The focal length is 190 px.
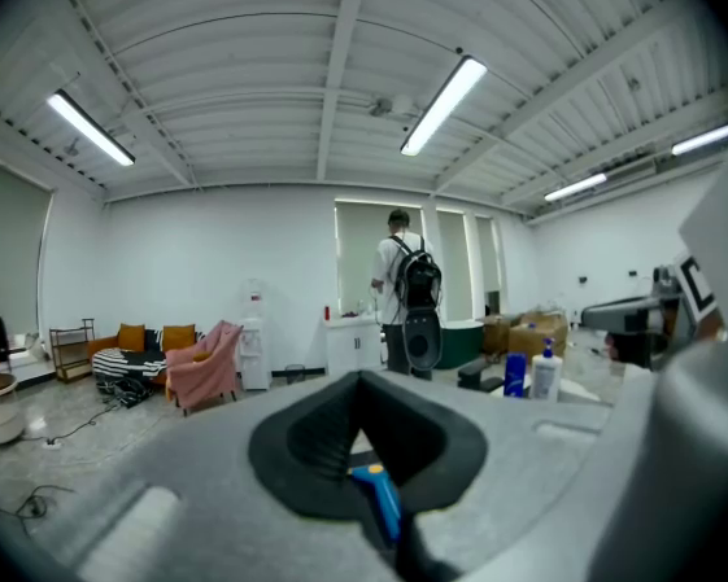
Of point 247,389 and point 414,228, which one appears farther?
point 414,228

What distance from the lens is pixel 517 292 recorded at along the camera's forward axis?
364.1 cm

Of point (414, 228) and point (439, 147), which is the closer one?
point (439, 147)

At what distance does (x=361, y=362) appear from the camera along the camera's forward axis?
2209mm

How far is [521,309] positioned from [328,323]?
13.353ft

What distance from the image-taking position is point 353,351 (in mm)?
2186

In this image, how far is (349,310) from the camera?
2738 mm

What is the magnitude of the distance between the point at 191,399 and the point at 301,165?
112.04 inches

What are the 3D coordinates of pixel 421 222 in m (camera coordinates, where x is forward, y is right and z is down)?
(3.187, 0.992, -1.172)

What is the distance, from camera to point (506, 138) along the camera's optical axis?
153.5 centimetres

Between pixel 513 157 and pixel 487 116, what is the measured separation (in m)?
1.064

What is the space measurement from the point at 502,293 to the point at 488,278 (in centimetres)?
50.3

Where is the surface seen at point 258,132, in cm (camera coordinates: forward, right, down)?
(151.9, -109.7, -166.4)

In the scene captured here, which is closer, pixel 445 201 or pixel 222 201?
pixel 222 201

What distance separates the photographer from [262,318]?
216.5cm

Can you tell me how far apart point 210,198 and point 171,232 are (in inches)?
29.06

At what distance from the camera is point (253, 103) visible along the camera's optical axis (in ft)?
3.711

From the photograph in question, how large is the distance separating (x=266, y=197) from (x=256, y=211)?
0.260m

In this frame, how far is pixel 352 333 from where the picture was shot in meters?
2.189

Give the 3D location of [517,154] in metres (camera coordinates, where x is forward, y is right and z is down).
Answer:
(2.004, 2.209, -1.869)

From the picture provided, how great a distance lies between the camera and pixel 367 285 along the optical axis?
284.0 cm

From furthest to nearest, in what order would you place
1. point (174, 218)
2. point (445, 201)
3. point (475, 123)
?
point (445, 201) → point (174, 218) → point (475, 123)

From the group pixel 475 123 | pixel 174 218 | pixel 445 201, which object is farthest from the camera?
pixel 445 201
